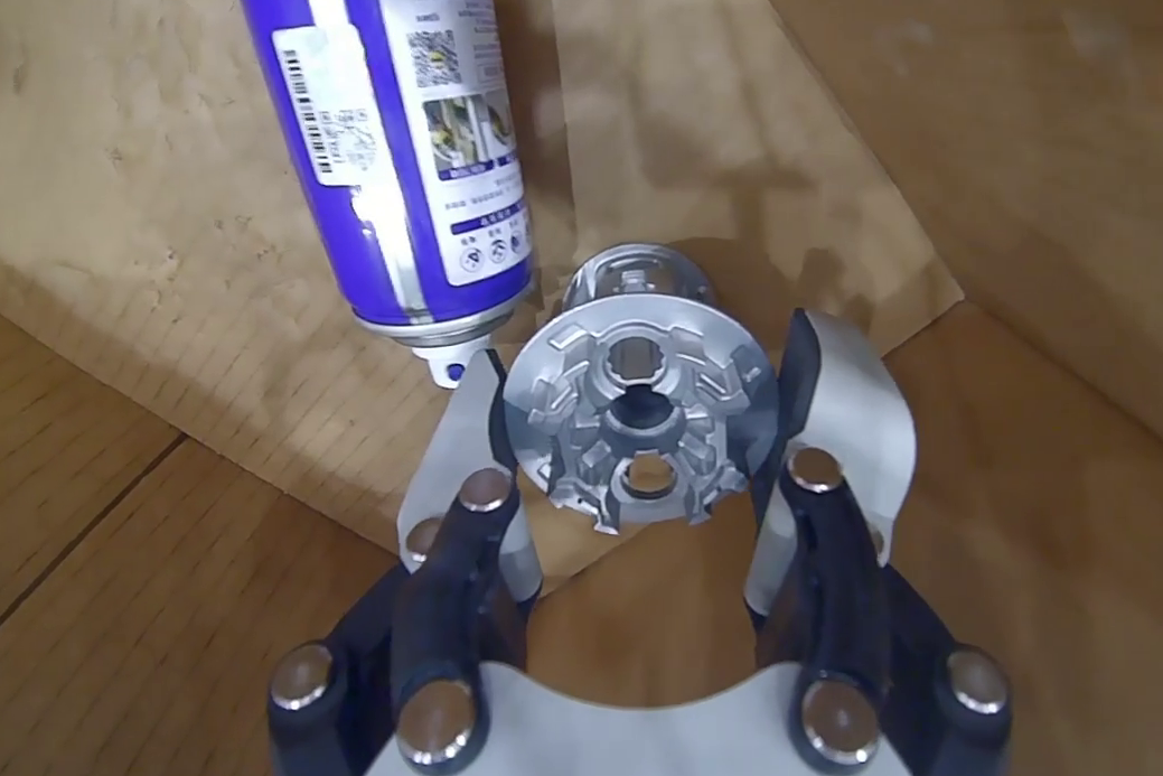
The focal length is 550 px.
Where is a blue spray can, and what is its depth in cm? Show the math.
Position in the image: (378, 38)
Edge pixels: (269, 93), (500, 39)
Apparent size = √((500 − 269)² + (93 − 39)²) = 237 px
Physical size ≈ 4.3 cm
Depth = focal length × physical size / apparent size = 550 × 4.3 / 237 = 10.0 cm
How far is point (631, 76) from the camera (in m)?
0.133
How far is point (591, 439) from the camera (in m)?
0.104
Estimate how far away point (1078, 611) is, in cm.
9.3
